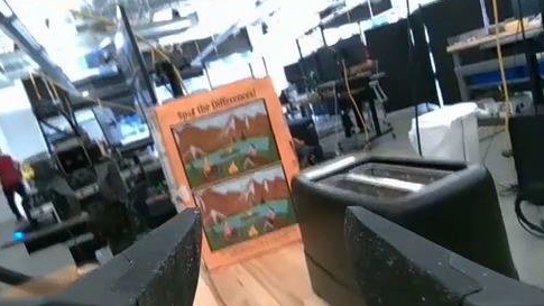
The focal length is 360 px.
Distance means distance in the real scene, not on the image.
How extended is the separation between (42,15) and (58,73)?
0.92m

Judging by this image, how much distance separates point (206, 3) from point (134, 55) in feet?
13.62

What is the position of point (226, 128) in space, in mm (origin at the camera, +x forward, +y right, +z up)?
(611, -79, 41)

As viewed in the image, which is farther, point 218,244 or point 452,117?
point 452,117

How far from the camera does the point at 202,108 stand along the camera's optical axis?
598mm

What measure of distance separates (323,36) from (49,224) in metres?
5.20

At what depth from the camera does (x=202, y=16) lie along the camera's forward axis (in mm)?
5147

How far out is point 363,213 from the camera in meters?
0.10

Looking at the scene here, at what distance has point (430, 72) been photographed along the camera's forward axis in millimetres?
5358

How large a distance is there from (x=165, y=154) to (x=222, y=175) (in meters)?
0.10

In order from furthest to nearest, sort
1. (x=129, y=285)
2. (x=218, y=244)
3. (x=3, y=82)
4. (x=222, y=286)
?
1. (x=3, y=82)
2. (x=218, y=244)
3. (x=222, y=286)
4. (x=129, y=285)

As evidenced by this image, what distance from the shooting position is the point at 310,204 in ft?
1.39

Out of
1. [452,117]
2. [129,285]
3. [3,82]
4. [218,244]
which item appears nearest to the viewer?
[129,285]

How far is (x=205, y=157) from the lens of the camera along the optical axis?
0.61 m

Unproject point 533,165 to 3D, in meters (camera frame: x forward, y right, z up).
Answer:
(2.146, 1.458, -0.071)

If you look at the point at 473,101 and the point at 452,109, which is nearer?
the point at 452,109

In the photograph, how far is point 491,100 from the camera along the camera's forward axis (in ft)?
14.53

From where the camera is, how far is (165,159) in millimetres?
597

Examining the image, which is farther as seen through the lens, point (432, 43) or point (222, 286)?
point (432, 43)

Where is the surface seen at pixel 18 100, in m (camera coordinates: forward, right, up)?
(4.367, -3.227, 0.673)

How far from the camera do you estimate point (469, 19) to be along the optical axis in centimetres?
492.2

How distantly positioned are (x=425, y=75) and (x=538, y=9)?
2.98 meters

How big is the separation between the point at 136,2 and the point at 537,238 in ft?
14.31
